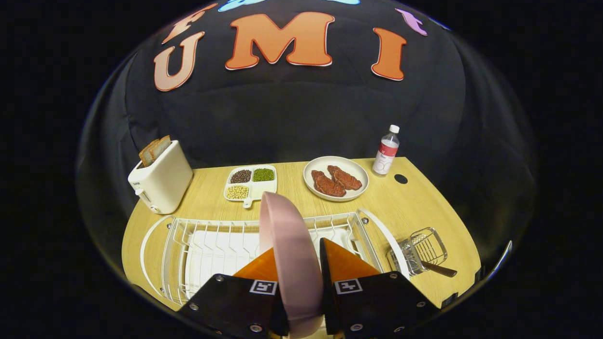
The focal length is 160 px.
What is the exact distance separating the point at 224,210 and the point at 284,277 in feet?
1.178

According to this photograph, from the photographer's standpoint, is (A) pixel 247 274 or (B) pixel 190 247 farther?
(B) pixel 190 247

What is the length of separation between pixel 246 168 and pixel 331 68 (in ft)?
1.640

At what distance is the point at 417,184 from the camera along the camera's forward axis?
464 mm

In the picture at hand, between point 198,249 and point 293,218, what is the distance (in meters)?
0.300

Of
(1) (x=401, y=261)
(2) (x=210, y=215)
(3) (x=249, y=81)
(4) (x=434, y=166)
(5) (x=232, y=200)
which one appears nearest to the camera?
(1) (x=401, y=261)

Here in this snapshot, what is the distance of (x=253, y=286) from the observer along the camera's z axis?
59mm

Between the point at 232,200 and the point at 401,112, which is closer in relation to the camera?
the point at 232,200

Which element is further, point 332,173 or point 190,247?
point 332,173

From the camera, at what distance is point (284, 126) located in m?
0.568

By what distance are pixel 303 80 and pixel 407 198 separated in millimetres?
555

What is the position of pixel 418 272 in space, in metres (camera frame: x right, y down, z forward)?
(0.207, 0.206, 0.159)

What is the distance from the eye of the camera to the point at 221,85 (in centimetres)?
43.2

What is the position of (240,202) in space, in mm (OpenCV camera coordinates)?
(-164, 100, 398)

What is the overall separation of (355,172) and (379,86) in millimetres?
399

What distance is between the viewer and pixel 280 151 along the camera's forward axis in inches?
25.02

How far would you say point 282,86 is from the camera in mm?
467

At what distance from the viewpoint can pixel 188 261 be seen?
0.699ft

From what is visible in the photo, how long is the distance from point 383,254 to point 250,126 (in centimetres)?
61.7

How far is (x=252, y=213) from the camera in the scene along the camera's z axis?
36.4 cm

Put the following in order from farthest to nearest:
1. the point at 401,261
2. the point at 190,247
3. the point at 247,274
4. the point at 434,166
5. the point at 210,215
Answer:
1. the point at 434,166
2. the point at 210,215
3. the point at 190,247
4. the point at 401,261
5. the point at 247,274

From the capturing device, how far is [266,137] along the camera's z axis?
1.940ft

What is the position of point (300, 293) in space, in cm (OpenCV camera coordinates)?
(-0.1, 7.7, 6.0)
